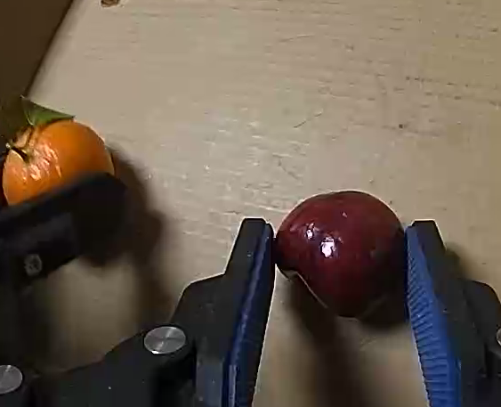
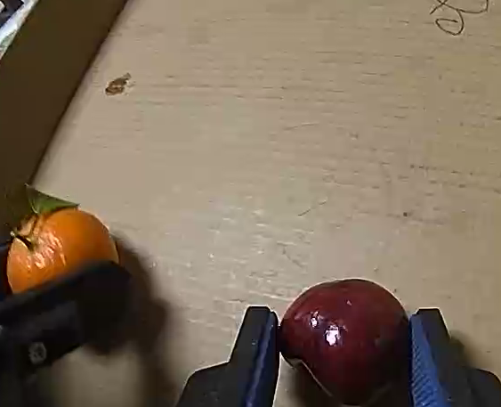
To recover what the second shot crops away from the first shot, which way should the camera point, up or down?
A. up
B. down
B
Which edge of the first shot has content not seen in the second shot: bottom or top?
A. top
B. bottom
B
